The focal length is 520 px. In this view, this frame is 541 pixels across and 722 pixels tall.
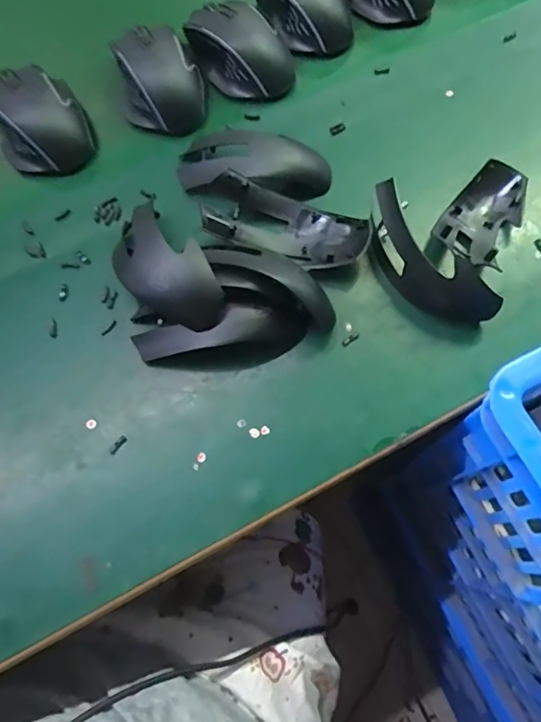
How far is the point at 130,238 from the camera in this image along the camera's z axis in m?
0.367

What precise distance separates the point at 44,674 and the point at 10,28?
524 millimetres

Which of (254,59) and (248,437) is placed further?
(254,59)

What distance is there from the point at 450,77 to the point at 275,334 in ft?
0.956

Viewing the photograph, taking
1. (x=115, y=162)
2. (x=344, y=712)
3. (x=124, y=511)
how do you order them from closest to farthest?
(x=124, y=511) < (x=115, y=162) < (x=344, y=712)

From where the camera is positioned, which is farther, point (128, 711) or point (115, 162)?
point (115, 162)

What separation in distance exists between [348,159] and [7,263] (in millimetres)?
280

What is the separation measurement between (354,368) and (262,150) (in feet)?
0.587

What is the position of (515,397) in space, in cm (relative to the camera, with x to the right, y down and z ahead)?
(13.9, 2.0, 29.2)

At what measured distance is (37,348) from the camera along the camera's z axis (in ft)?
1.220

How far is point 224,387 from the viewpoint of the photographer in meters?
0.356

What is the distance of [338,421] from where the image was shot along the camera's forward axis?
0.349 metres

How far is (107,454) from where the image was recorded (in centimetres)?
34.2

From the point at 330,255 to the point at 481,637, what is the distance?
47.6 centimetres

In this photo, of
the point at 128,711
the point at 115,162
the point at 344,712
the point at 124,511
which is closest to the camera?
the point at 124,511

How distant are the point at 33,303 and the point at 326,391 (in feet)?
0.733

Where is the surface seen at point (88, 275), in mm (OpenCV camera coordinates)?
(-133, -63, 383)

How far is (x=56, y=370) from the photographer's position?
36.3cm

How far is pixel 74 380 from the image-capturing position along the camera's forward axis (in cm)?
35.9

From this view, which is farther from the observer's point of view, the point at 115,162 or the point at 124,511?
the point at 115,162

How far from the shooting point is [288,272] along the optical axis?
0.345 meters

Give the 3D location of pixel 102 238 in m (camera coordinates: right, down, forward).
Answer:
(-0.126, -0.092, 0.392)

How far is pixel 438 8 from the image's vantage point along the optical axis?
0.480 m
